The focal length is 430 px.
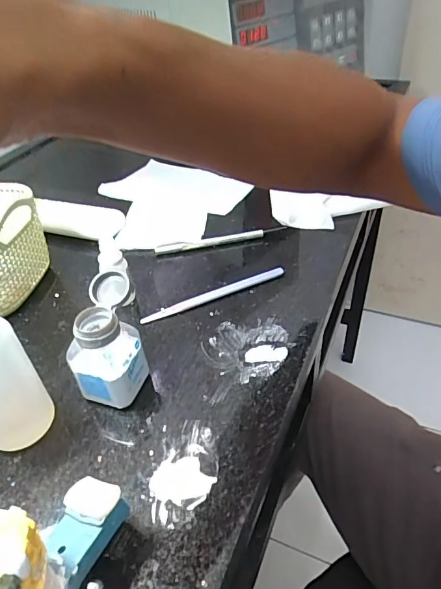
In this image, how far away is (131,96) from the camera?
16.4 cm

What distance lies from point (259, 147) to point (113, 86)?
0.10 metres

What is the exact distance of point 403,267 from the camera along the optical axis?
1.31 metres

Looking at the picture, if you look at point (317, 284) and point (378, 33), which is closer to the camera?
point (317, 284)

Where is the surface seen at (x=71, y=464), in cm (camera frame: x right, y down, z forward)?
(-9.8, 11.1, 28.5)

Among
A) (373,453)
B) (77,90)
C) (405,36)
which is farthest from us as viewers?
(405,36)

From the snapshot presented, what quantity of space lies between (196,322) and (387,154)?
0.644 feet

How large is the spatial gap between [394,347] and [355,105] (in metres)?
1.26

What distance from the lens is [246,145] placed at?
22.9 cm

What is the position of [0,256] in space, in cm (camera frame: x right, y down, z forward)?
(-18.3, -3.2, 36.0)

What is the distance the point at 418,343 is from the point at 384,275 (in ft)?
0.83

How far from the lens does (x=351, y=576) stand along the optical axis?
534 mm

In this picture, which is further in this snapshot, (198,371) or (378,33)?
(378,33)

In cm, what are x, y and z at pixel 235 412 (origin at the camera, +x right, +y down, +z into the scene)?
(1.1, 8.3, 30.5)

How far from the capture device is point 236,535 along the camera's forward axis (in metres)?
0.24

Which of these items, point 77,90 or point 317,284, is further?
point 317,284

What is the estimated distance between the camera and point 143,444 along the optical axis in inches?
11.45

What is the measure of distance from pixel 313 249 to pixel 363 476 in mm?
302

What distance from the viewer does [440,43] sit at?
2.893 feet

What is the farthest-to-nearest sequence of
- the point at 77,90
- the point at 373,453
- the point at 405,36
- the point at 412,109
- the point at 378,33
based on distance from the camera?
1. the point at 405,36
2. the point at 378,33
3. the point at 373,453
4. the point at 412,109
5. the point at 77,90

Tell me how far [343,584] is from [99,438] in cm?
41.6

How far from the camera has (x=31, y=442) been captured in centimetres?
29.2

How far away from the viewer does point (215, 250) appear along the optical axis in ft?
1.50
